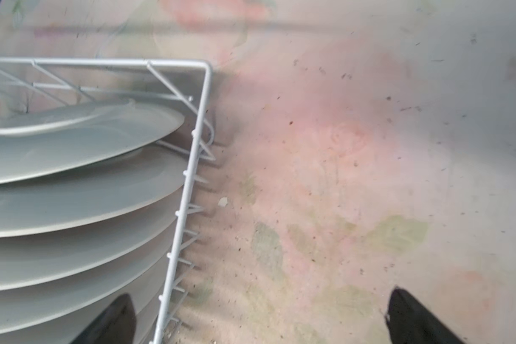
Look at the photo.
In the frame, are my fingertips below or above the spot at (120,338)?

above

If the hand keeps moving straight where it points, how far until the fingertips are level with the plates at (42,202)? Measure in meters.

approx. 0.086 m

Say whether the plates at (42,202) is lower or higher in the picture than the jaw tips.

higher

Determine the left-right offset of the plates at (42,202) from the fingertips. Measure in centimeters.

left 13.5 cm

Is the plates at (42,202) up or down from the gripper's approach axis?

down

